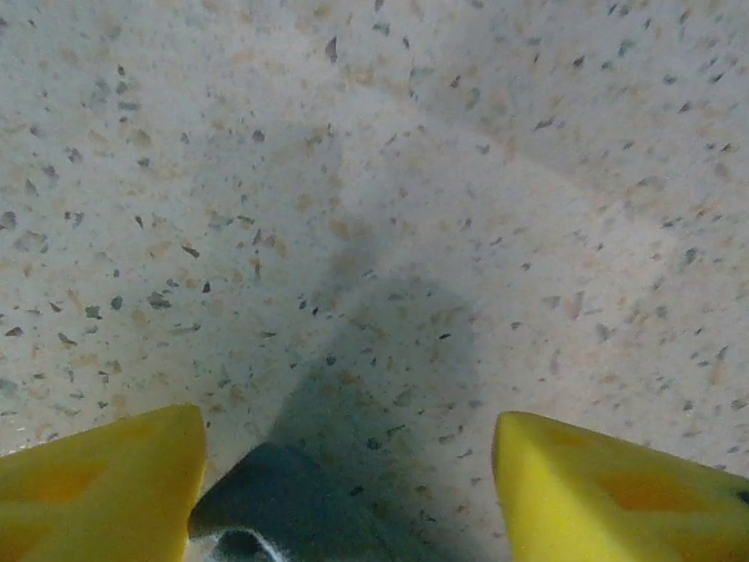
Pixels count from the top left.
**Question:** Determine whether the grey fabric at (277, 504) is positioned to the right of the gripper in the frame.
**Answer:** No.

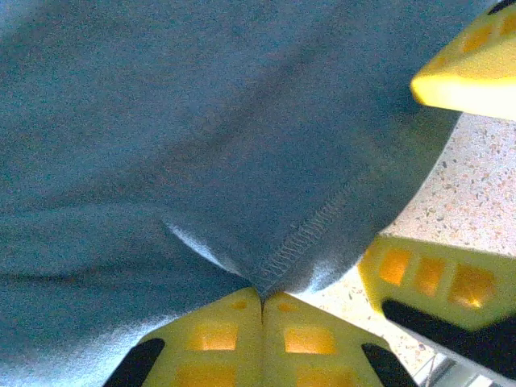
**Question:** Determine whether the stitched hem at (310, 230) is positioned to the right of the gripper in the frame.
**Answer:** Yes.

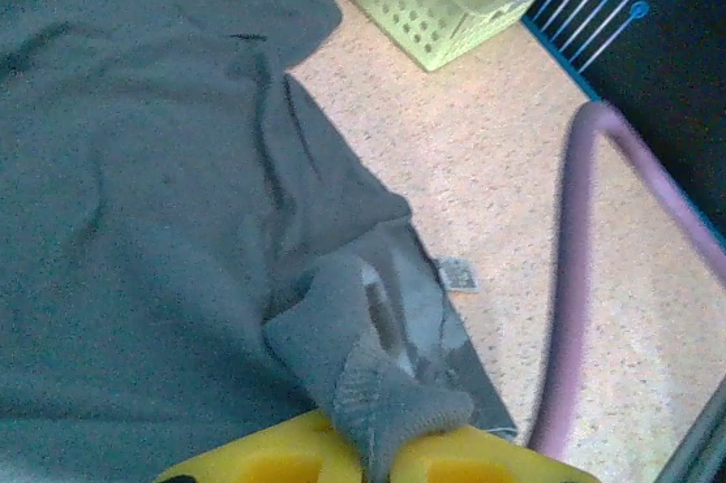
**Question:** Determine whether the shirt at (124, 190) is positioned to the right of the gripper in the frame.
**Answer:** No.

